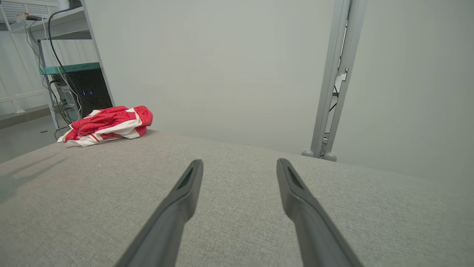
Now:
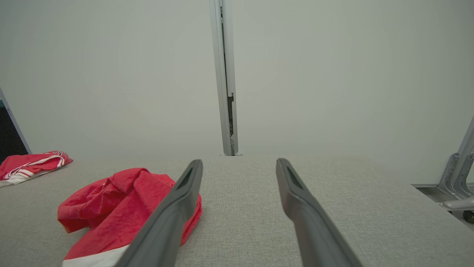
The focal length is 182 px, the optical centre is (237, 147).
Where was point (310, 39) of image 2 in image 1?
out of view
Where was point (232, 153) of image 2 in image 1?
[322, 152]
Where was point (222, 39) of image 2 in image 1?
out of view
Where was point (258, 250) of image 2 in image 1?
out of view
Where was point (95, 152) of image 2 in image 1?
[170, 122]
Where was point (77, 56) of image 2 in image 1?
[165, 14]
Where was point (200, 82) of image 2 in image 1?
[303, 50]
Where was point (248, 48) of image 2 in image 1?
[391, 1]
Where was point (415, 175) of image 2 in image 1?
out of view
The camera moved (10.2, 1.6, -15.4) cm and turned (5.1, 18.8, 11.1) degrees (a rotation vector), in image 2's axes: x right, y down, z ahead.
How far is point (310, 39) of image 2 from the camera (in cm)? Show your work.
In image 1: out of view, so can't triangulate
Depth ~ 66.1 cm
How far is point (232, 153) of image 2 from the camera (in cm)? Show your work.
In image 1: (322, 152)
Lens distortion: small
With the camera's turn undone = (322, 152) rotated by (-5.1, -18.8, -11.1) degrees = (258, 158)
Disparity in x = 258 - 232 = 26 px
Pixels from centre = 258 - 237 = 21 px
Depth = (focal length * move right - pixels from centre * move ahead) / disparity = (182 * 10.2 - 21 * (-15.4)) / 26 = (1856.4 - (-323.4)) / 26 = 2179.8 / 26 = 83.8 cm
